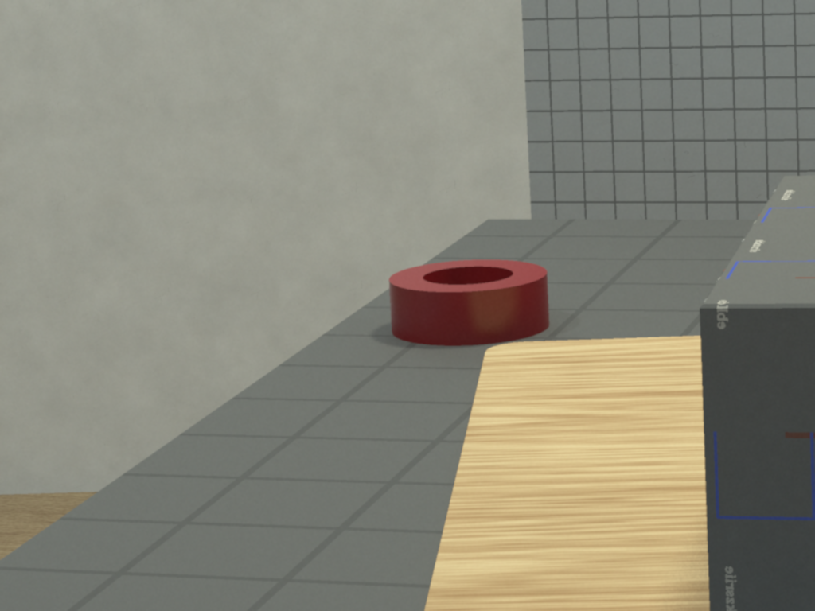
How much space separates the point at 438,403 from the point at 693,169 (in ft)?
1.406

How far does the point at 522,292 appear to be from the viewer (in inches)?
38.38

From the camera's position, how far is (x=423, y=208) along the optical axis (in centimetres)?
310.0

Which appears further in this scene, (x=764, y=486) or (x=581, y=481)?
(x=581, y=481)

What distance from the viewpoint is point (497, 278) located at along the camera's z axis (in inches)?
39.66

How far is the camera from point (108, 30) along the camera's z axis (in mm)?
3087

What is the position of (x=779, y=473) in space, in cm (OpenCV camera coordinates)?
(8.2, 3.7, 61.9)

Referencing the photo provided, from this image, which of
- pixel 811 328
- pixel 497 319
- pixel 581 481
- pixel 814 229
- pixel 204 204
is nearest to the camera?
pixel 811 328

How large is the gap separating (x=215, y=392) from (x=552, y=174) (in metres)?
1.878

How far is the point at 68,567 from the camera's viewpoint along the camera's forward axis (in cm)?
74.2

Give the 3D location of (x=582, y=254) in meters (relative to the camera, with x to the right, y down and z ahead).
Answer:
(0.070, -0.020, 1.120)

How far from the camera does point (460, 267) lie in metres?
1.011

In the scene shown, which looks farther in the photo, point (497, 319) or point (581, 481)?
point (497, 319)

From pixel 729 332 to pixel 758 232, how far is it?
82mm

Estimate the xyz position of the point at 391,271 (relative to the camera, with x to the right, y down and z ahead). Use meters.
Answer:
(-0.017, -0.037, 3.118)

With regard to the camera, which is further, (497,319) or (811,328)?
(497,319)

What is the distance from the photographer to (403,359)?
957mm

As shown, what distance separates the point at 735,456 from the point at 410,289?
366 millimetres

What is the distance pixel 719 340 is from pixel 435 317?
1.187ft

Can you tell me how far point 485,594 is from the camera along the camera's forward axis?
0.693 meters

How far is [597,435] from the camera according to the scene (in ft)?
2.743

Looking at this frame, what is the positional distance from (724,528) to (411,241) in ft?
8.164

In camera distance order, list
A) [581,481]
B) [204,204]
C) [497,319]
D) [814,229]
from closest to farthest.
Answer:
1. [814,229]
2. [581,481]
3. [497,319]
4. [204,204]
